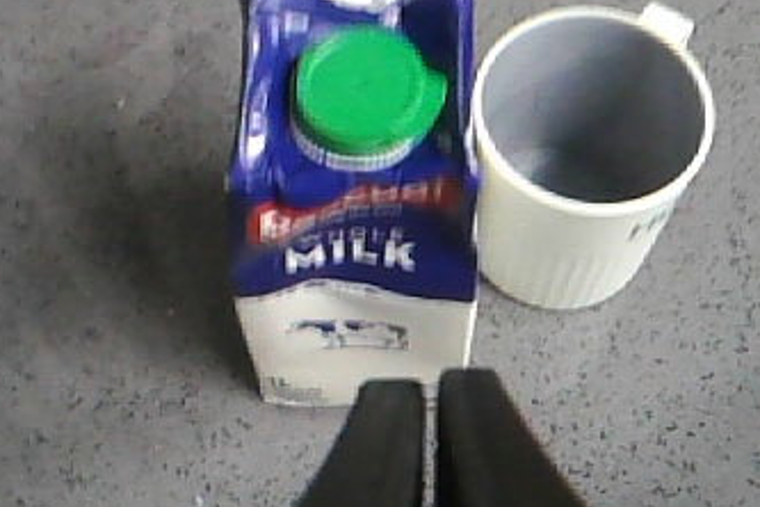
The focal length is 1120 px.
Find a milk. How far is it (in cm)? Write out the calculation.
Pixel: (350, 211)
Edge pixels: (236, 158), (473, 158)
Apparent span = 473 - 236 = 237 px
Physical span: about 5.7 cm
Depth = focal length * physical span / apparent span = 1120 * 5.7 / 237 = 26.9 cm
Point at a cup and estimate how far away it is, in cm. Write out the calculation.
Pixel: (589, 149)
Edge pixels: (594, 7), (594, 304)
Apparent span = 304 - 7 = 297 px
Physical span: about 11.6 cm
Depth = focal length * physical span / apparent span = 1120 * 11.6 / 297 = 43.7 cm
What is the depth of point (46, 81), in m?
0.492
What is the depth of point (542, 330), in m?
0.442
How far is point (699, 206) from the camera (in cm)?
46.8
